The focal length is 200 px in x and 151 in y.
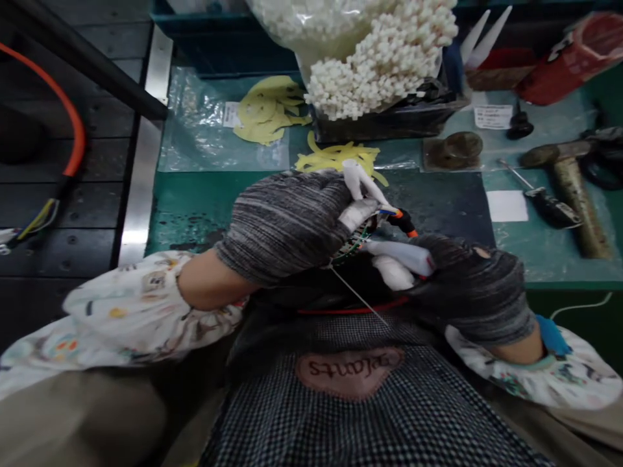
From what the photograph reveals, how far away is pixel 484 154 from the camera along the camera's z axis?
0.965ft

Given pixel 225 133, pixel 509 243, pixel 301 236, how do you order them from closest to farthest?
1. pixel 301 236
2. pixel 509 243
3. pixel 225 133

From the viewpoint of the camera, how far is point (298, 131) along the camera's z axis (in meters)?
0.325

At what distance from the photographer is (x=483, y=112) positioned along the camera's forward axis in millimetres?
297

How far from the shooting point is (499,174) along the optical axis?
0.289 metres

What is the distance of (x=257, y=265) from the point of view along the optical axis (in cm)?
14.1

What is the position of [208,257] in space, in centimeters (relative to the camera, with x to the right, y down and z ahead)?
(-7.9, 2.5, 16.2)

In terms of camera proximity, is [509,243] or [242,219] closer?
[242,219]

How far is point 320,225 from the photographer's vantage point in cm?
13.4

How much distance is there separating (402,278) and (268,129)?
0.346 m

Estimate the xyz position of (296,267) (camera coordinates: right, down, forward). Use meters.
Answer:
(-0.011, 0.033, 0.150)

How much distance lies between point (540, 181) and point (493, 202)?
0.089 meters

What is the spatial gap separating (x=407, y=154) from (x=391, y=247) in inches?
9.04

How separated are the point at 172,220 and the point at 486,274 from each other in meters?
0.389

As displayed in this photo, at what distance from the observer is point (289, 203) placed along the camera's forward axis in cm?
13.5

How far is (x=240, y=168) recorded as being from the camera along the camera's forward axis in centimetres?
32.3

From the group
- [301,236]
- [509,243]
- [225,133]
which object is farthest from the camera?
[225,133]

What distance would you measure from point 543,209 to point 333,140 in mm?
326

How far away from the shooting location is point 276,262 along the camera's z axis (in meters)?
0.143

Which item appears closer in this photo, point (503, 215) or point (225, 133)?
point (503, 215)

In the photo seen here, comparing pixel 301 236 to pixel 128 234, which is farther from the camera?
pixel 128 234

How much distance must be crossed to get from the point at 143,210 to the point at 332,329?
0.389 metres

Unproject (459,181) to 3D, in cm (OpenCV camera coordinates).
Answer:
(21.9, -10.1, 28.9)
